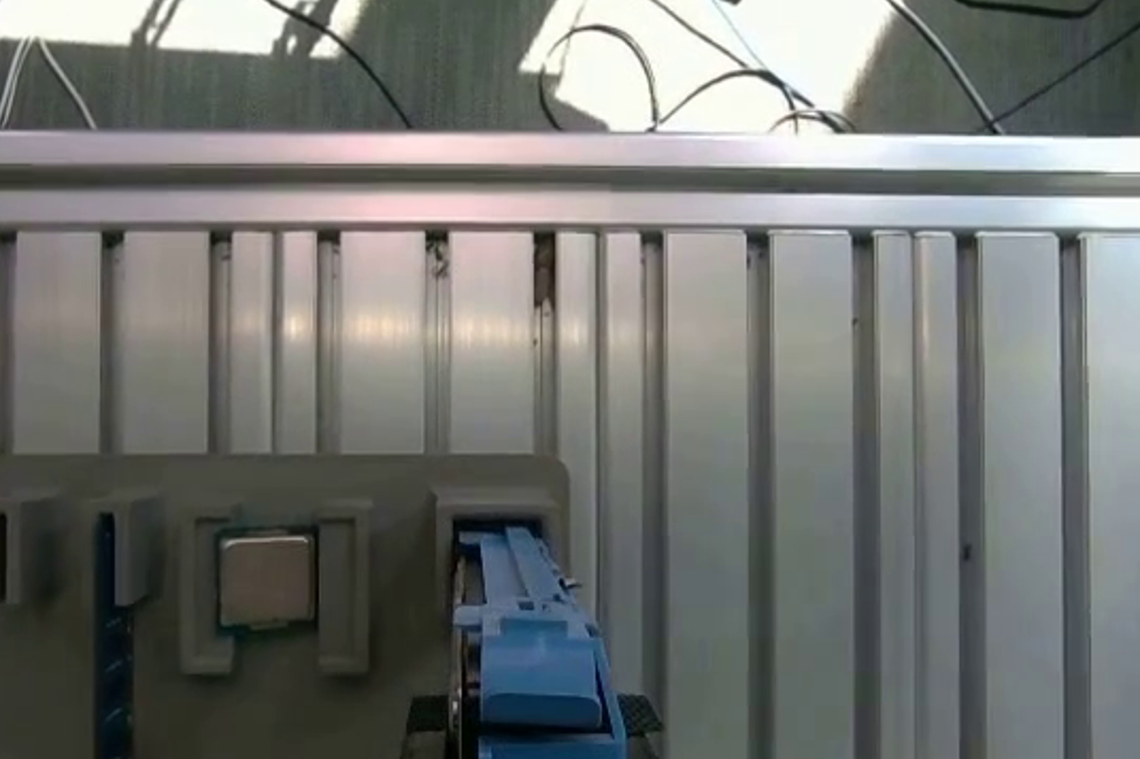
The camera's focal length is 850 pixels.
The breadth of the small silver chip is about 3.2 cm.
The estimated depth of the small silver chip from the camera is 29.0 cm.
